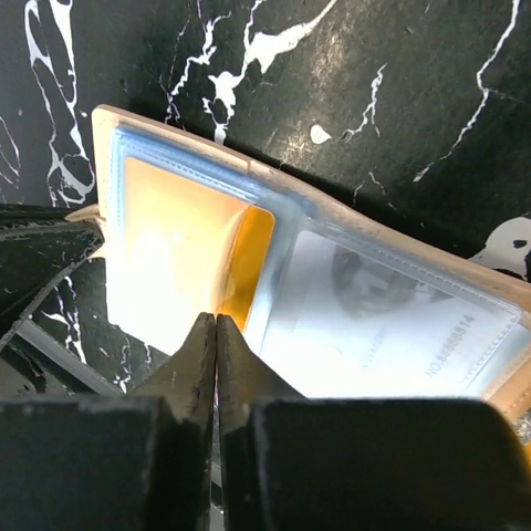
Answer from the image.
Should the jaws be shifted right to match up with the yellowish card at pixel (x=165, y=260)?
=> Nope.
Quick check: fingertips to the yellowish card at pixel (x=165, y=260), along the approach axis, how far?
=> 23 mm.
